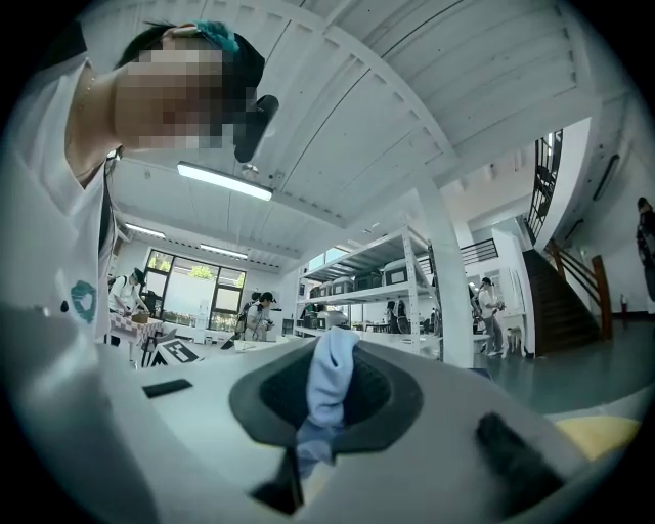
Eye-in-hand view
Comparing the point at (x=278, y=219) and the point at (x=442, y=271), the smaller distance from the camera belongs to the point at (x=442, y=271).
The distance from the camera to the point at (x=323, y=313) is 2.04 meters.
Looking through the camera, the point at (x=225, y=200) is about 2.27 meters away.
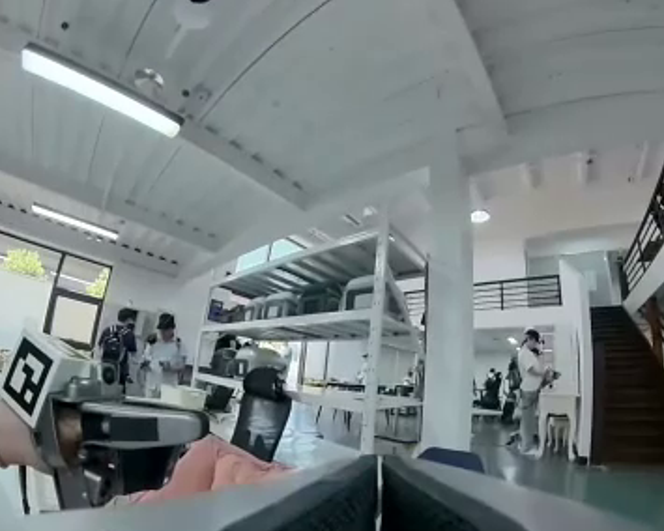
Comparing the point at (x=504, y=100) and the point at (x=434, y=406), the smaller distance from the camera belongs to the point at (x=434, y=406).
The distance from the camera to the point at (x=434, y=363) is 1.41 meters.
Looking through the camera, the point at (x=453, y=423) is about 1.22 meters away.
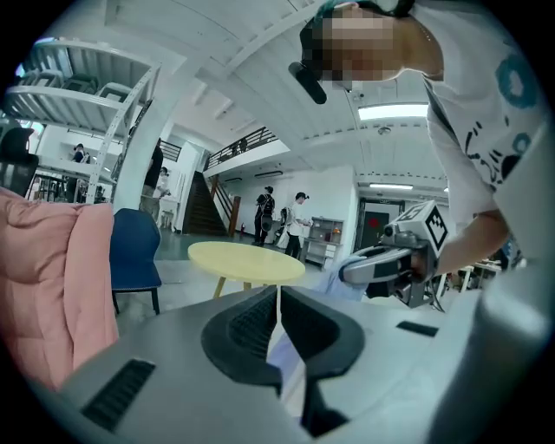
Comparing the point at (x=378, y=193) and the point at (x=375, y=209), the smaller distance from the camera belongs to the point at (x=378, y=193).
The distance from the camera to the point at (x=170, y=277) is 1.18 meters.
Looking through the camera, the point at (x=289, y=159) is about 3.52 meters away.
